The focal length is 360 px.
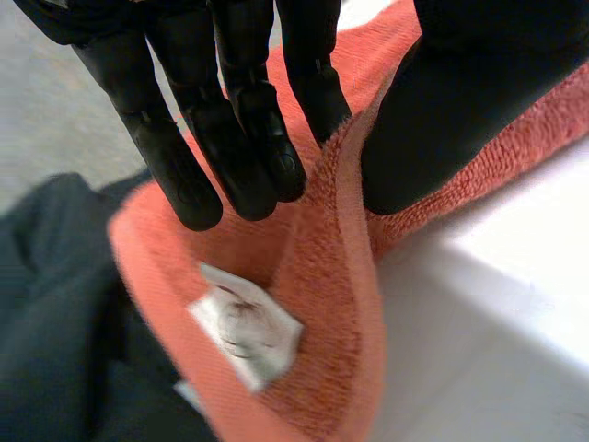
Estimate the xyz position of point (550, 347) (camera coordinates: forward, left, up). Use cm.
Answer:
(10.3, -7.4, -3.6)

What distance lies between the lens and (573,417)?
9.2cm

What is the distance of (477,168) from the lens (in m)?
0.13

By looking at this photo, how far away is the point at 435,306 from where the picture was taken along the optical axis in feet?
0.41

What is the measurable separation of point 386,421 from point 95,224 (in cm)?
23.1

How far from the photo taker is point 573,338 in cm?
10.2

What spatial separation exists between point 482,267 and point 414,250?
2.5cm

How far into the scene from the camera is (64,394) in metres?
0.13

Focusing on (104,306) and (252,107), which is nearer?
(252,107)

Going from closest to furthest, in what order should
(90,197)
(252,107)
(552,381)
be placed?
(552,381) → (252,107) → (90,197)

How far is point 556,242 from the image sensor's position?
0.396 feet

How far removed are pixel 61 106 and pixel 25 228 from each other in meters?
0.26

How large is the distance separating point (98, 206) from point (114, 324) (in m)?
0.14

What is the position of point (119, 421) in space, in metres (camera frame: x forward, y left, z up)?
(0.131, 0.064, -0.072)

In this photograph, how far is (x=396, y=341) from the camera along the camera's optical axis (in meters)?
0.12

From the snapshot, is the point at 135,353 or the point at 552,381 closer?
the point at 552,381

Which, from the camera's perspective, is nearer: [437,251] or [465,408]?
[465,408]

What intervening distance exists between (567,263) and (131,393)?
0.538 feet

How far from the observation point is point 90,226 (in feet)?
0.83

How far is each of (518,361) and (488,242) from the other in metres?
0.04

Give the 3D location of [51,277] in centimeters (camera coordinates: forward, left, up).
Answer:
(21.6, 14.7, -3.2)

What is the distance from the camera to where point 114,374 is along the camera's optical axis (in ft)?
0.49

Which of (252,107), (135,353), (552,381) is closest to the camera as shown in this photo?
(552,381)
